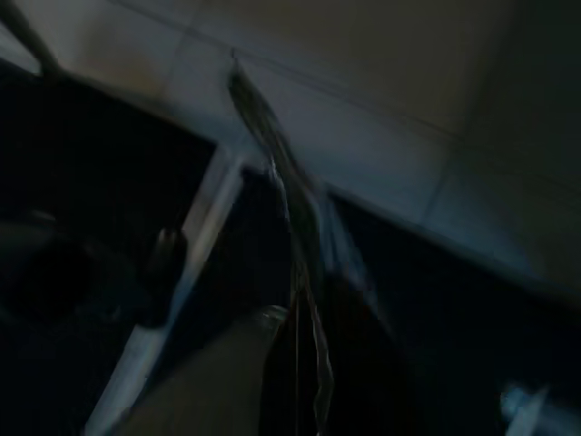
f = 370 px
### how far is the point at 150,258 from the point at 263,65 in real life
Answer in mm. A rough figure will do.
455

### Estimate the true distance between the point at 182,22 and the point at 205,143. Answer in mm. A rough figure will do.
276

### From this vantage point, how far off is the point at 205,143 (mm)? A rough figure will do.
746

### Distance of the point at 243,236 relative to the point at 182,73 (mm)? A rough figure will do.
370

